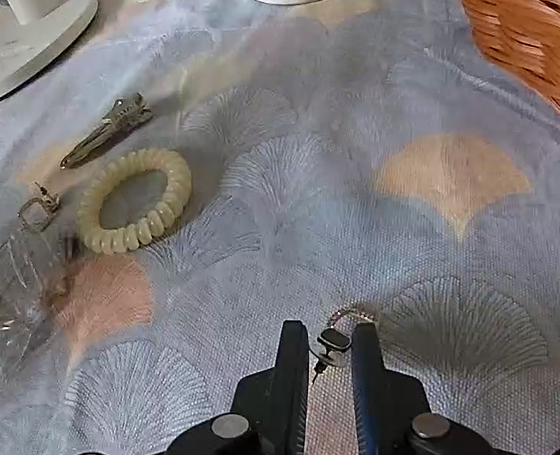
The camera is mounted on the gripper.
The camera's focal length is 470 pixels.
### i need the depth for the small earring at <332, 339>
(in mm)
Maybe 136 millimetres.

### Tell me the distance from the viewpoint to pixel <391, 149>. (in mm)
180 millimetres, roughly.

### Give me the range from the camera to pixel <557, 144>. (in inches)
Roughly 6 inches.

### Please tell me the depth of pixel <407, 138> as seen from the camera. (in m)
Roughly 0.18 metres from the viewpoint.

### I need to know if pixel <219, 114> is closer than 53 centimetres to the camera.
Yes

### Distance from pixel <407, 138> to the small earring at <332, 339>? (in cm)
About 9 centimetres.

